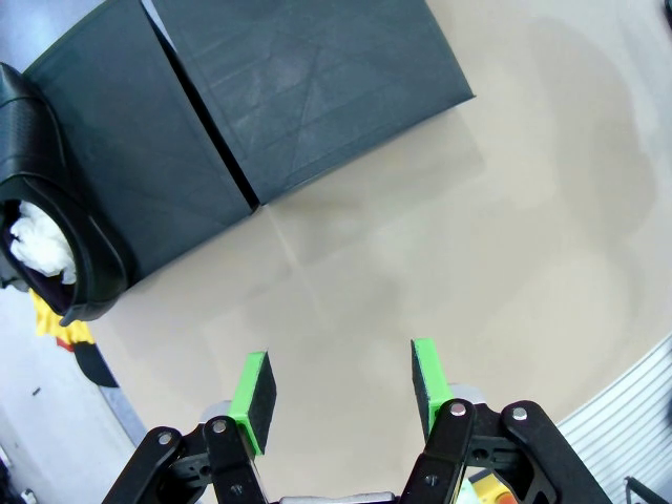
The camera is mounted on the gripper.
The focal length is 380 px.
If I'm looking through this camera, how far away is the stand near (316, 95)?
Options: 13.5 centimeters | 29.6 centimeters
29.6 centimeters
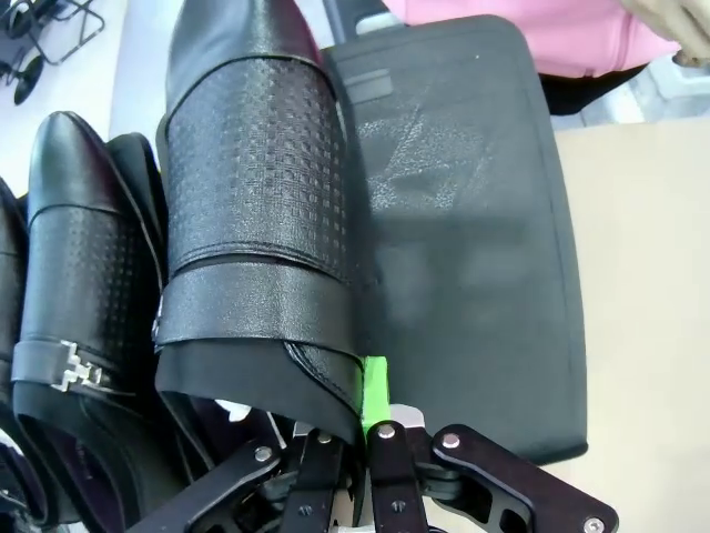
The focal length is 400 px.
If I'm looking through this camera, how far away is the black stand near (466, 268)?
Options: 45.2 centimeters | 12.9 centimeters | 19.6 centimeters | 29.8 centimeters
19.6 centimeters
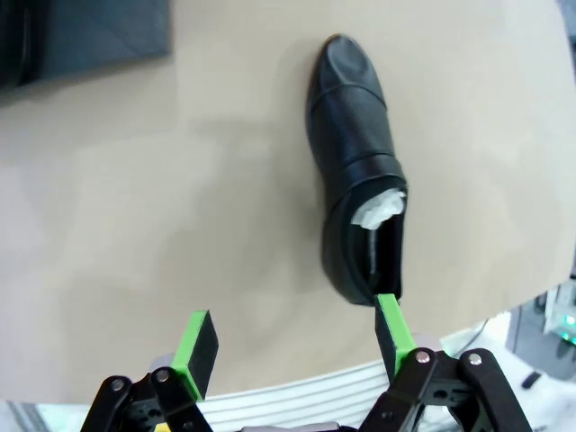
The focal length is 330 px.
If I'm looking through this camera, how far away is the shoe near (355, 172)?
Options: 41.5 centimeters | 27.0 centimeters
27.0 centimeters
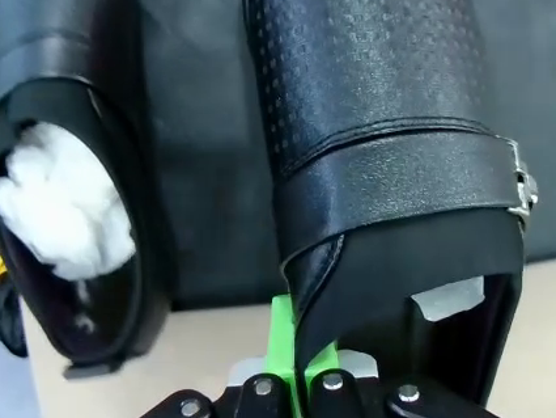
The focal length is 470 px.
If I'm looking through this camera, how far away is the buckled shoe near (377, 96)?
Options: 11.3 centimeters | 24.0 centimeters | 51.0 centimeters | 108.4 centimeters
11.3 centimeters
